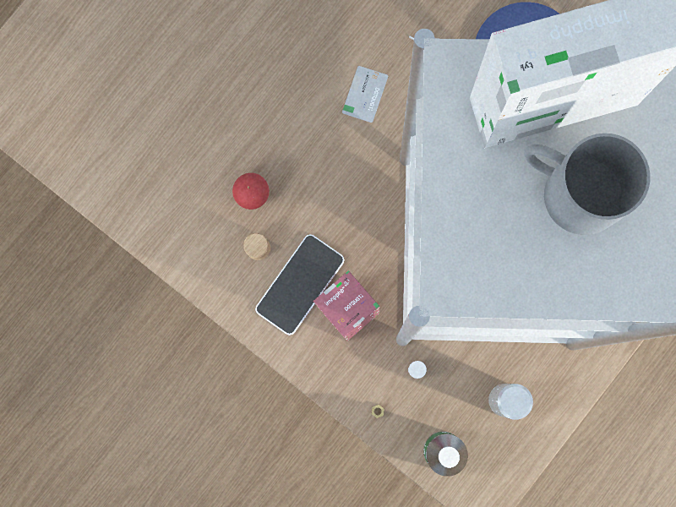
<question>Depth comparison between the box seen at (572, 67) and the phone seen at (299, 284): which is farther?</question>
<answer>the phone</answer>
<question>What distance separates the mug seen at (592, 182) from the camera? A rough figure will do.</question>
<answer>around 114 cm</answer>
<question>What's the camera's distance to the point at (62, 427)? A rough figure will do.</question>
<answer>around 251 cm</answer>
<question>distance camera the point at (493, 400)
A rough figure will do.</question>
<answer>around 168 cm</answer>
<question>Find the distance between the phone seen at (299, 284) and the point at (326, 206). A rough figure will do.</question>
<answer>around 14 cm</answer>
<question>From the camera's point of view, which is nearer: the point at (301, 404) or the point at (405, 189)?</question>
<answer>the point at (405, 189)</answer>
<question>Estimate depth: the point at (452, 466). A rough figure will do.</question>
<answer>around 161 cm</answer>
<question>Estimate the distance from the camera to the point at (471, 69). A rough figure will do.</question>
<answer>around 117 cm</answer>
